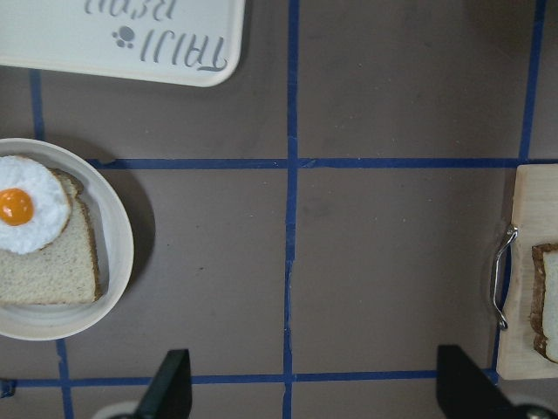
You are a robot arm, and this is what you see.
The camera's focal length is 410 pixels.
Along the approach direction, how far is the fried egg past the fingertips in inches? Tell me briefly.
The fried egg: 8.7 in.
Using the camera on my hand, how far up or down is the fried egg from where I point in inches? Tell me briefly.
About 1.3 in up.
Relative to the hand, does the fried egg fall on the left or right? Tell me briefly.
That's left.
